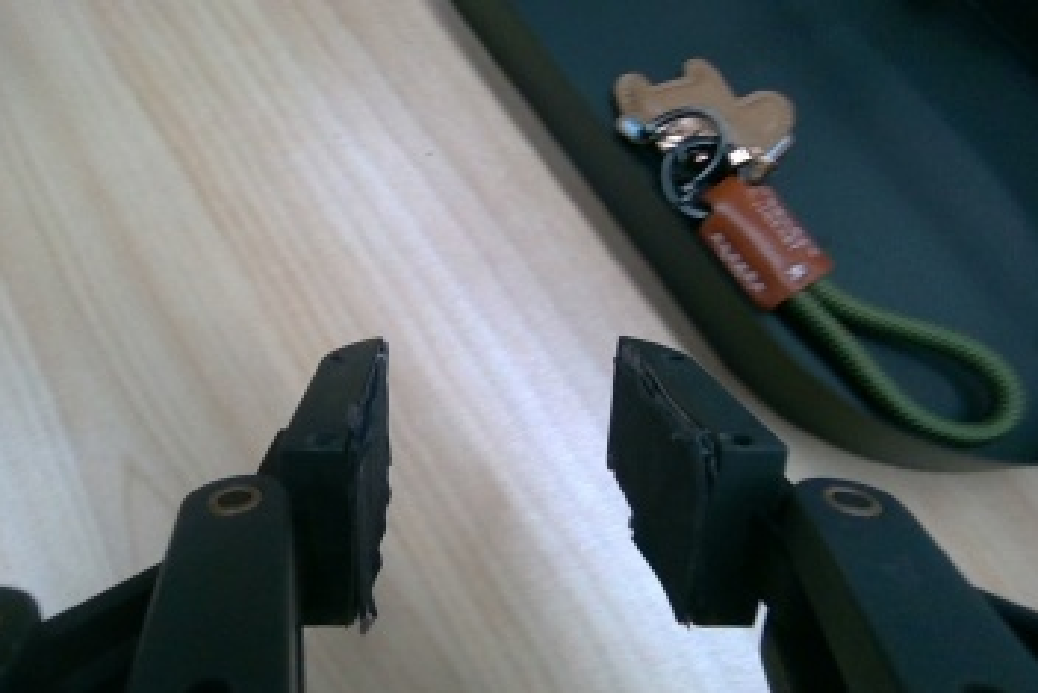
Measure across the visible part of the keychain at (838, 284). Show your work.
Physical span ~ 13.9 cm
Edges: (672, 84), (972, 444)
Span in pixels = sqrt((972 - 672)**2 + (444 - 84)**2) = 469 px
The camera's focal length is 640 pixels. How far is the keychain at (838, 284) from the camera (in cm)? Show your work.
Depth = focal length * physical span / span in pixels = 640 * 13.9 / 469 = 19.0 cm
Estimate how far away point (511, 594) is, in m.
0.172
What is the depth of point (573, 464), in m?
0.181
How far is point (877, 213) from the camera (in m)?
0.200
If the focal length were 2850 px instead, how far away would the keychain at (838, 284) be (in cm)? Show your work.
Depth = focal length * physical span / span in pixels = 2850 * 13.9 / 469 = 84.5 cm
